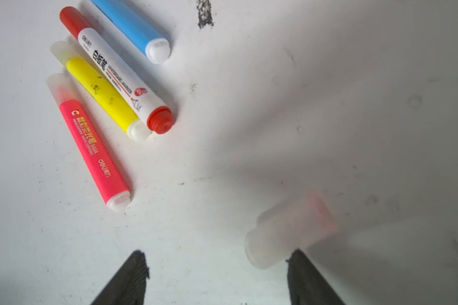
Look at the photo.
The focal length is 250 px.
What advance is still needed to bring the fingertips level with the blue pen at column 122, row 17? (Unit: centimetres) Around 11 centimetres.
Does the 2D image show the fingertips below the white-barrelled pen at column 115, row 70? Yes.
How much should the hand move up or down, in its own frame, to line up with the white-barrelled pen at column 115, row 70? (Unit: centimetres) Up 5 centimetres.
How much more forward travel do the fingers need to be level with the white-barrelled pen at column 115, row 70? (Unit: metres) Around 0.09 metres.
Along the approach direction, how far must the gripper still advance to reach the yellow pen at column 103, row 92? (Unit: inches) Around 4 inches.
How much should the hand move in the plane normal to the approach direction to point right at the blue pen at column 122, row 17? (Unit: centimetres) Left 6 centimetres / up 7 centimetres.
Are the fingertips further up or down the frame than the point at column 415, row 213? Down.
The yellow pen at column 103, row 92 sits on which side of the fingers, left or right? Left.
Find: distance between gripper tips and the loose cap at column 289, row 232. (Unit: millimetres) Around 35 millimetres.
